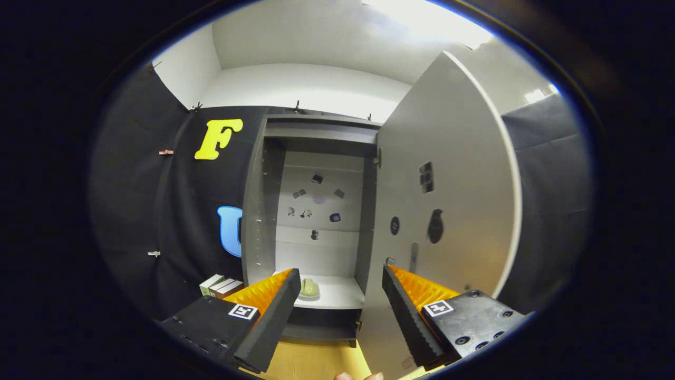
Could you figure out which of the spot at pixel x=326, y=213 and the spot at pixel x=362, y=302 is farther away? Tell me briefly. It would be the spot at pixel x=326, y=213.
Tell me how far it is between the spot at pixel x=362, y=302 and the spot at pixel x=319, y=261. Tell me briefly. I get 0.283 m.
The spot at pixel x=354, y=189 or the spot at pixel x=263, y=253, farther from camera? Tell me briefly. The spot at pixel x=354, y=189 is the more distant one.
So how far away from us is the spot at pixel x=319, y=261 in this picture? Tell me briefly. I'd say 0.664 m.
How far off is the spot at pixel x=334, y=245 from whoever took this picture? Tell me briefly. 0.679 m, roughly.
